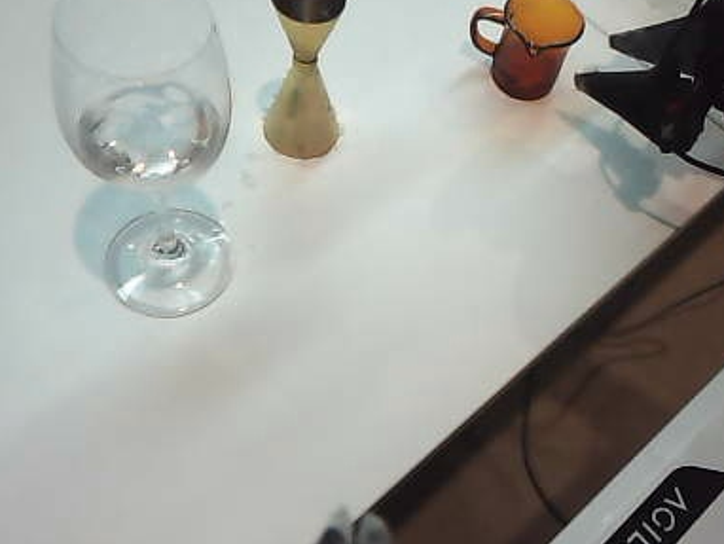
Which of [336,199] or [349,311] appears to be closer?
[349,311]

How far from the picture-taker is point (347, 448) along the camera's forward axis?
494mm

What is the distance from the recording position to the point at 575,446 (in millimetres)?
1409

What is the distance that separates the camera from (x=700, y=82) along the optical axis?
1.704ft

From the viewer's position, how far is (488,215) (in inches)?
22.82

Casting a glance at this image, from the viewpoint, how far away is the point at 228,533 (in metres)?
0.467

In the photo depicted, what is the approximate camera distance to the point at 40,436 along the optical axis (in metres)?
0.482

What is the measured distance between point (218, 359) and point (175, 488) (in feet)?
0.246

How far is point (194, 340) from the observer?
517 millimetres

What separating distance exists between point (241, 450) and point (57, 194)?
20.4cm

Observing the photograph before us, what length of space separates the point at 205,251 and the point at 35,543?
0.181 meters

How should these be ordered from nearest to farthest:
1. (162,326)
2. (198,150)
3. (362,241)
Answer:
(198,150) < (162,326) < (362,241)

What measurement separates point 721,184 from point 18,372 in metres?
0.482

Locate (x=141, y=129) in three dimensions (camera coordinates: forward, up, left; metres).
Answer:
(0.377, 0.061, 0.094)

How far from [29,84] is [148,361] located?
0.728 feet

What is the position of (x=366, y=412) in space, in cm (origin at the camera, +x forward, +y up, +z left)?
(50.5, -8.1, -0.3)

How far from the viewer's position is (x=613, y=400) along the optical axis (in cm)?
145.3

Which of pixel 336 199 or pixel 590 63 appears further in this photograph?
pixel 590 63

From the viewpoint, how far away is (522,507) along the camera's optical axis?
135.0 cm

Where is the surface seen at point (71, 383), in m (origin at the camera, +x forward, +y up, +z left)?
(0.498, -0.061, 0.160)

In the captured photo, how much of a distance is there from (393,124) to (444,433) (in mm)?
227

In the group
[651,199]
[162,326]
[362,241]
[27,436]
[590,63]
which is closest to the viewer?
[27,436]

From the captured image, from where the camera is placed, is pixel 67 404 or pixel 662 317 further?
pixel 662 317
